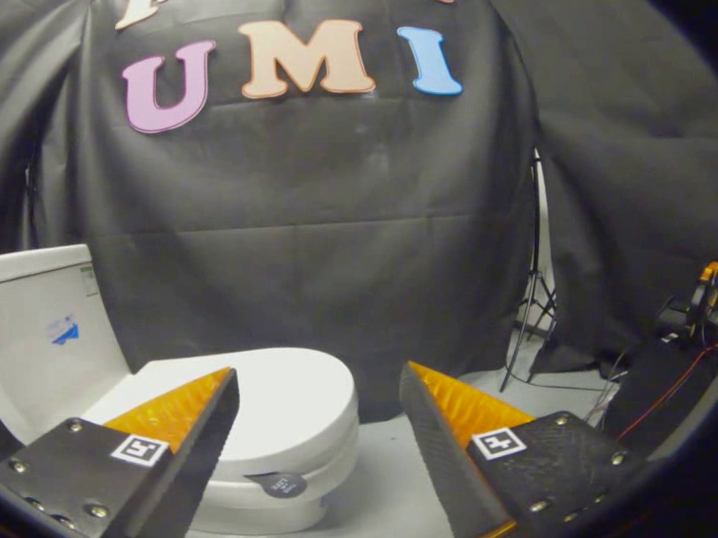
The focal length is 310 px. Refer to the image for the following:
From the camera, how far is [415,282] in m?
0.841

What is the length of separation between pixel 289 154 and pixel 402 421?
0.977 meters

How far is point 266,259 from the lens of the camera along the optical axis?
2.565 ft

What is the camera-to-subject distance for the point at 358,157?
2.541ft

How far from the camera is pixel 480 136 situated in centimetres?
78.0

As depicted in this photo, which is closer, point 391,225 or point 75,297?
point 75,297

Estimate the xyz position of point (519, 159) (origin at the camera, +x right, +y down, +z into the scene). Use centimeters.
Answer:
(53.0, -39.0, 85.2)

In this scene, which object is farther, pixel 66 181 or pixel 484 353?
pixel 484 353

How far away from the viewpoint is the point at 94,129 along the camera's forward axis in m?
0.589

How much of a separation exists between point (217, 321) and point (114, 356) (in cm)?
32.8

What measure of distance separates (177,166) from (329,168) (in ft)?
1.373

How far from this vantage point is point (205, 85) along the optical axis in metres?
0.636

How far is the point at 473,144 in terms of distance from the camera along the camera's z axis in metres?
0.784

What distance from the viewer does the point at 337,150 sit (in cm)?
76.1

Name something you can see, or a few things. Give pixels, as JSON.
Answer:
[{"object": "pale floor", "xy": [389, 489]}]

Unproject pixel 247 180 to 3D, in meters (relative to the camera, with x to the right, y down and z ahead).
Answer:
(-0.285, -0.265, 0.742)

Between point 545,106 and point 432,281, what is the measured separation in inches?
32.38
